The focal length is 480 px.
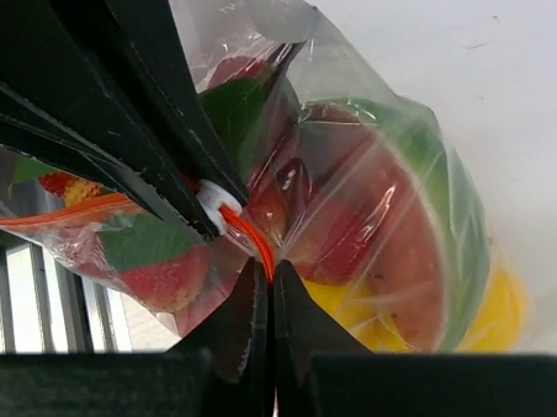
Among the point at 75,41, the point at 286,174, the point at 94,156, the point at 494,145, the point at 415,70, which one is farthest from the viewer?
the point at 415,70

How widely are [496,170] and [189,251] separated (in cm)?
24.9

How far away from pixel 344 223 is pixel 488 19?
28.8 cm

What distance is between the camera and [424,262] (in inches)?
7.37

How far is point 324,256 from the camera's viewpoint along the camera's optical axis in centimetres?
18.2

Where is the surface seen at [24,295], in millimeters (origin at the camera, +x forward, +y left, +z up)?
(355, 189, -65)

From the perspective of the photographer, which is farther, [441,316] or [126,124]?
[441,316]

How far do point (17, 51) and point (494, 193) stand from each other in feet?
1.03

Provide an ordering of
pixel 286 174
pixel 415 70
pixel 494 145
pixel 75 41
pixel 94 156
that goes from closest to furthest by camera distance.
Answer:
pixel 75 41
pixel 94 156
pixel 286 174
pixel 494 145
pixel 415 70

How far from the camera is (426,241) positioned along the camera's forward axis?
7.33 inches

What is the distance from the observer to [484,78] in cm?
36.2

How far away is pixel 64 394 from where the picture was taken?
1.28 inches

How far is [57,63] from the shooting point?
0.285ft

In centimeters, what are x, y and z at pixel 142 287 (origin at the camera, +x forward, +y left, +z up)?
(17.9, 5.1, -2.9)

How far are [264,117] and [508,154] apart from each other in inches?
9.55

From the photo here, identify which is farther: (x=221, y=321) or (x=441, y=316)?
(x=441, y=316)

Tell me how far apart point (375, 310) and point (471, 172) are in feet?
0.61

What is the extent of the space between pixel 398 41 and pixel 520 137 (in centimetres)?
12.0

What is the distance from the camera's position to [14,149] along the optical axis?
0.13m

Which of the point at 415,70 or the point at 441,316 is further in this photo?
the point at 415,70

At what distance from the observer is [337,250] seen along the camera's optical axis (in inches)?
7.19

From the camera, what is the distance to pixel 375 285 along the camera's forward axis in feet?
0.62

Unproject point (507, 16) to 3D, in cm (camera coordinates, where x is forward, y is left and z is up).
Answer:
(37.7, -18.0, 15.1)
